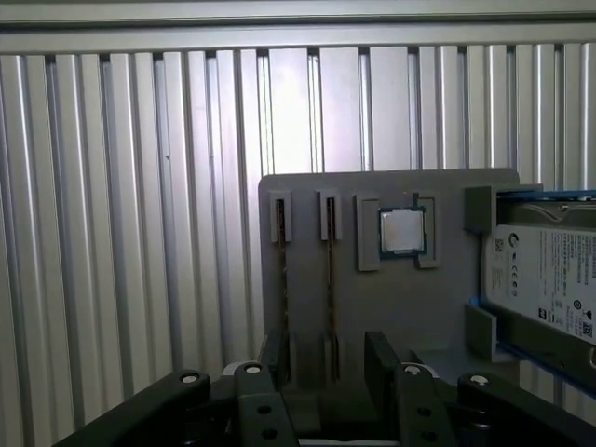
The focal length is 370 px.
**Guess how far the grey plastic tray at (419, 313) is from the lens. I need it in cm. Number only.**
29.0

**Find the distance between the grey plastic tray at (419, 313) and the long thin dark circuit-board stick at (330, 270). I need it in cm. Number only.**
8.0

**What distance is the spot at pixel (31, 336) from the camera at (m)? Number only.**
0.287

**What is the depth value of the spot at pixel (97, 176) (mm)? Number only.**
282

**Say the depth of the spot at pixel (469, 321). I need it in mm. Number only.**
286

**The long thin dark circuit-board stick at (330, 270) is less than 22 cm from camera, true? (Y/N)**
N

